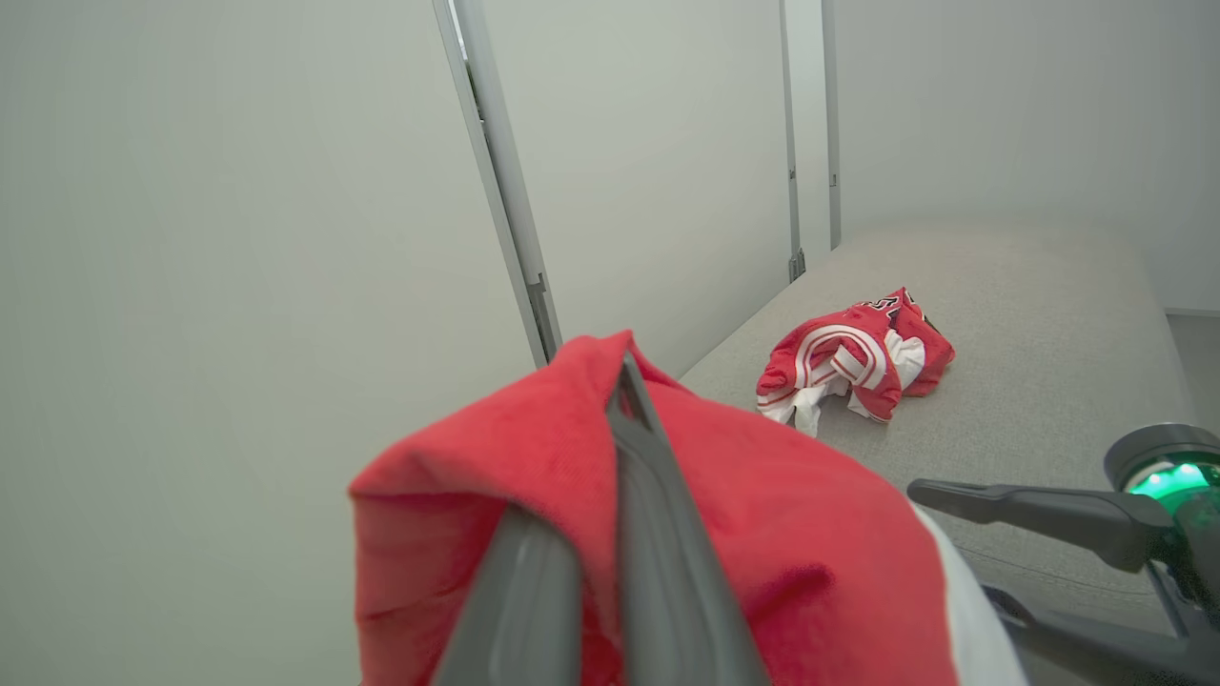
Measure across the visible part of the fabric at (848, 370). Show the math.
True span: about 21.0 cm
Edge pixels: (757, 403), (944, 337)
Span in pixels = sqrt((944 - 757)^2 + (403 - 337)^2) = 198 px
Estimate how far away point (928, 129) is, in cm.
117.5
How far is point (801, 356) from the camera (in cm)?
52.6
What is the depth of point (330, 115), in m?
0.533
